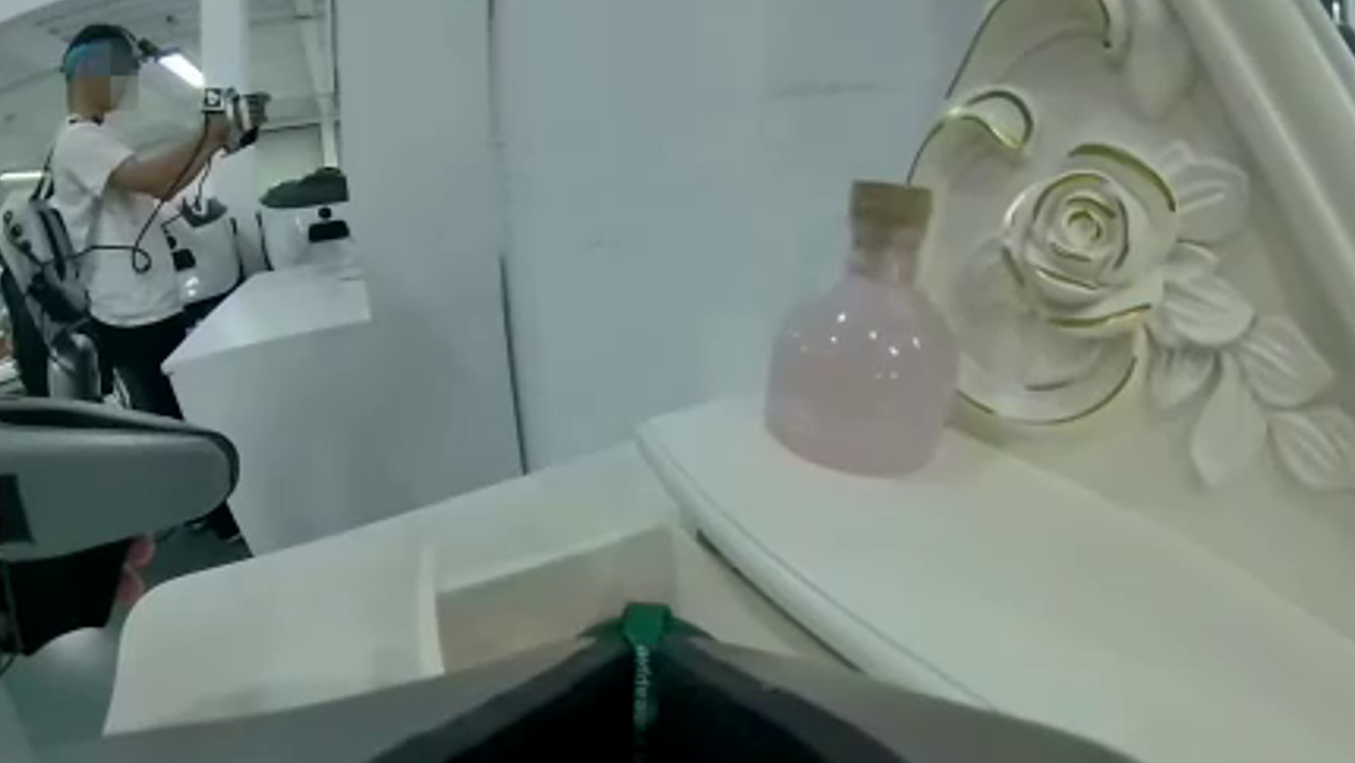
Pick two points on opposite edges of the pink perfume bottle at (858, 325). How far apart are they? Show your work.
Physical size ≈ 6.3 cm
Edges: (790, 316), (953, 339)
Size in the image = √((953 − 790)² + (339 − 316)²) = 165 px
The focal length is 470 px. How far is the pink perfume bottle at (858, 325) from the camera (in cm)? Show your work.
Depth = focal length × physical size ÷ size in the image = 470 × 6.3 ÷ 165 = 17.9 cm
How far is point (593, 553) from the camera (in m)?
0.178
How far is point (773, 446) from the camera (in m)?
0.189
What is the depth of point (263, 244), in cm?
169.5
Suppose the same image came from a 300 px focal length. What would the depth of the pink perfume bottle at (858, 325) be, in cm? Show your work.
Depth = focal length × physical size ÷ size in the image = 300 × 6.3 ÷ 165 = 11.5 cm
